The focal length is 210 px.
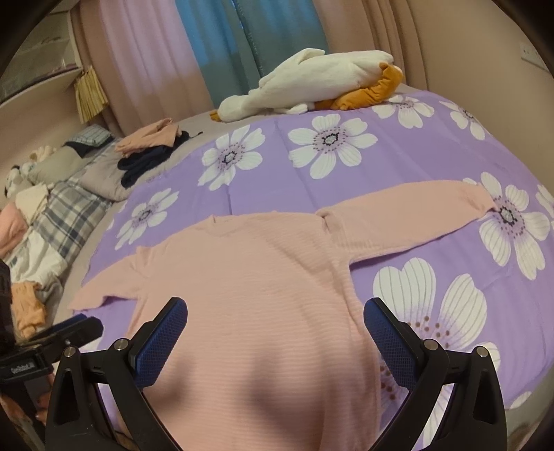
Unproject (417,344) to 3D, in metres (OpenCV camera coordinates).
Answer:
(0.056, 0.042, 0.064)

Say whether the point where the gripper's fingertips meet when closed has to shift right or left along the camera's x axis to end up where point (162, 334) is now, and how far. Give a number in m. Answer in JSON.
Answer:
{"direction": "left", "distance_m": 0.052}

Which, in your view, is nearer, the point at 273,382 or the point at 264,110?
the point at 273,382

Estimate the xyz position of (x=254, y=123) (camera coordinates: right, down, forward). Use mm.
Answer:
(-70, -370, 617)

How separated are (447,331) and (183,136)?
0.996m

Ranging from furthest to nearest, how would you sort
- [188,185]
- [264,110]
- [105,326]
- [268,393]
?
[264,110], [188,185], [105,326], [268,393]

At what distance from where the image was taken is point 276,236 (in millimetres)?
330

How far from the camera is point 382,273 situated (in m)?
0.248

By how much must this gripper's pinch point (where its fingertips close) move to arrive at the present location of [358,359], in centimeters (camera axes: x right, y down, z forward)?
(8.1, 8.5, 4.9)

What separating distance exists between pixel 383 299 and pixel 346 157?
13.09 inches

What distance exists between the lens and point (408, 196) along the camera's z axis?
1.010 ft

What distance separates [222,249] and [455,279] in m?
0.359

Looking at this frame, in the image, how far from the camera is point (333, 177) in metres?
0.416

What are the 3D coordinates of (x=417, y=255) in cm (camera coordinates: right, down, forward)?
(19.3, 2.3, 24.8)

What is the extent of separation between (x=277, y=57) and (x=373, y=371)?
1487 millimetres

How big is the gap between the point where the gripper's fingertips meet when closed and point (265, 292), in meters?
0.149

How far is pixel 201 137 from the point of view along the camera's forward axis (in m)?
0.730

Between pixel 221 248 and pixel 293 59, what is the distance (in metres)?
0.636

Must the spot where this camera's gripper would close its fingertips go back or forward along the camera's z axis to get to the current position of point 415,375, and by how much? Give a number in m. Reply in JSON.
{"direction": "back", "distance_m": 0.075}

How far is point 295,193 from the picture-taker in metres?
0.425

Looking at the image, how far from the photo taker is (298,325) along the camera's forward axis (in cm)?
22.9

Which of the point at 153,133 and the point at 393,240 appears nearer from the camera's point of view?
the point at 393,240

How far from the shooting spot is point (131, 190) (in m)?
0.734

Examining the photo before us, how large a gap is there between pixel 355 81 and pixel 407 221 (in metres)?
0.509

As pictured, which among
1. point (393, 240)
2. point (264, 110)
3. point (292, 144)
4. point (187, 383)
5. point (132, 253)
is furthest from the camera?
point (264, 110)

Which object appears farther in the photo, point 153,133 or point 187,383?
point 153,133

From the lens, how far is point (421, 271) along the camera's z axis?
0.229 meters
